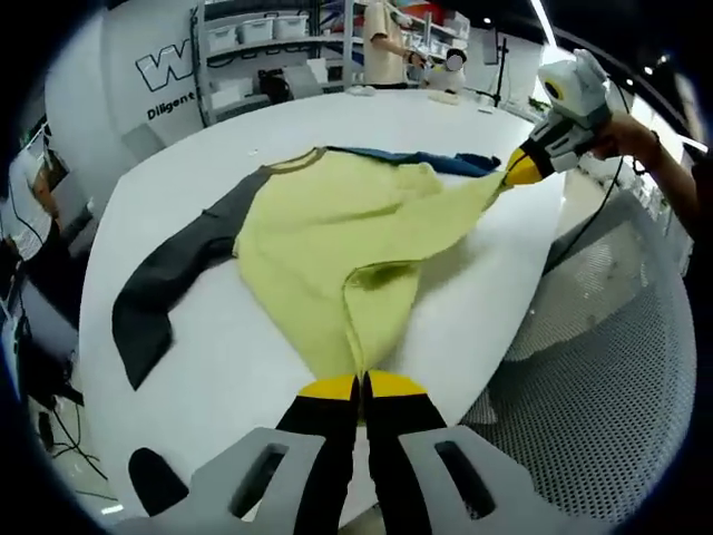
The straight-line distance between the spot at pixel 201,176 and the white table at 223,146 is 7.4 inches.
Comparing the yellow garment at 334,241 and the white table at 223,146, the smaller distance from the camera belongs to the yellow garment.
Along the camera's viewing axis, the spot at pixel 421,244 is 9.3 inches out.
Of the spot at pixel 192,261 and the spot at pixel 201,176, the more remote from the camera is the spot at pixel 201,176.
The camera is separated from the spot at pixel 320,251 by 10.0 inches.
The Euclidean distance from the yellow garment at 334,241 to the spot at pixel 273,249 measures 2.8 inches.
